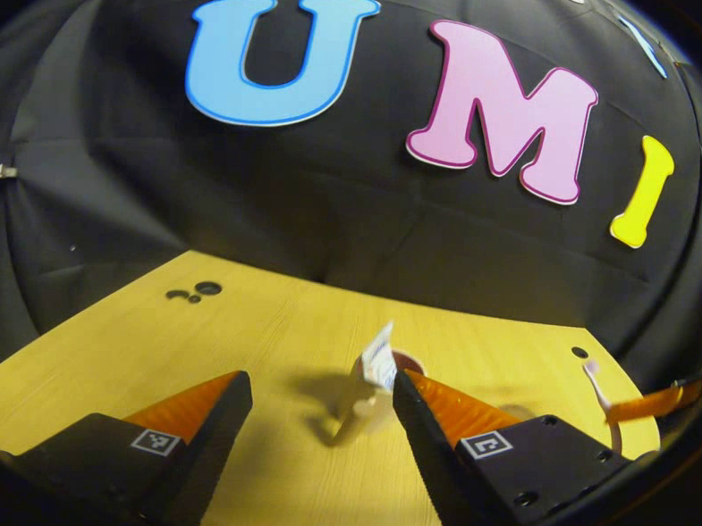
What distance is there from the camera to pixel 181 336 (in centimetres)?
33.5

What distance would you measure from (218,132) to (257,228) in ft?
0.705

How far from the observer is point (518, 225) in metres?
0.452

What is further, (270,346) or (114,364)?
(270,346)

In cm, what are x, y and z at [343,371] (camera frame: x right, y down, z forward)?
(-0.7, 16.5, 35.7)

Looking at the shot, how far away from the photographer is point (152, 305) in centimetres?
36.8

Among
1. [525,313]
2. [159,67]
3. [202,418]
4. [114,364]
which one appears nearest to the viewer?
[202,418]

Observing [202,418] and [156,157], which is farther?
[156,157]

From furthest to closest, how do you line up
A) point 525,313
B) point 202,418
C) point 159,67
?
point 525,313 → point 159,67 → point 202,418

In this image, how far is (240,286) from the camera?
497mm

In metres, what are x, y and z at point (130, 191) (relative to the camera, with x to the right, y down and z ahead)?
(-0.448, -0.162, 0.440)

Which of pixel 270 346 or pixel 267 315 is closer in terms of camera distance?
pixel 270 346

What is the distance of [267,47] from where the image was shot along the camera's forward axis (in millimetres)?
316

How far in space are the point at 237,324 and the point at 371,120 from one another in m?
0.408

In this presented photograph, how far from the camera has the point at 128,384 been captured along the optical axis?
224 mm

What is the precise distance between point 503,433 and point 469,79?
1.607ft

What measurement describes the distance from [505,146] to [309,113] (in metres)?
0.321

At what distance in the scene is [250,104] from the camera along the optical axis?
37.0 centimetres

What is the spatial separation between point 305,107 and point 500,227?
1.305ft

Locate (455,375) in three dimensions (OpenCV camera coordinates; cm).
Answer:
(16.0, 19.2, 38.1)

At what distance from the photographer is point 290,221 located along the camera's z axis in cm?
49.8

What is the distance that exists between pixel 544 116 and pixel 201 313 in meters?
0.679

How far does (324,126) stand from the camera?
396 millimetres
